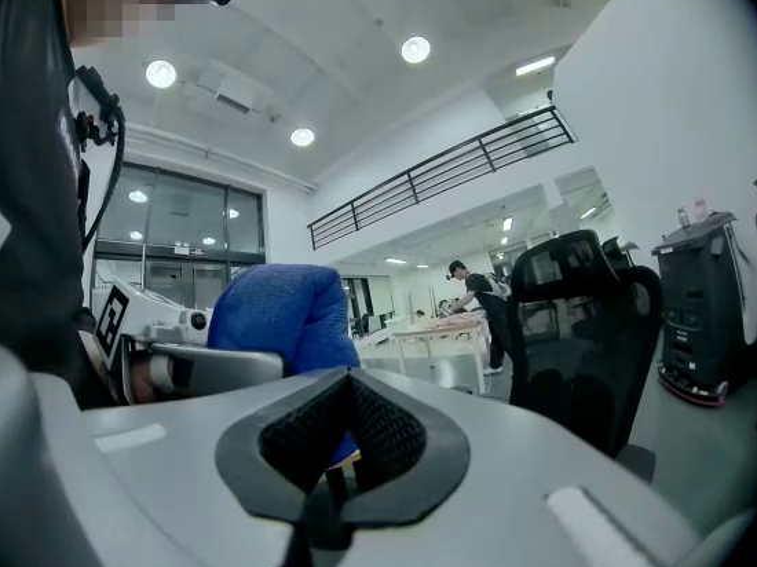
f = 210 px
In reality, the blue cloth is 6.3 cm wide.
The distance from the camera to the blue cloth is 12.7 cm.
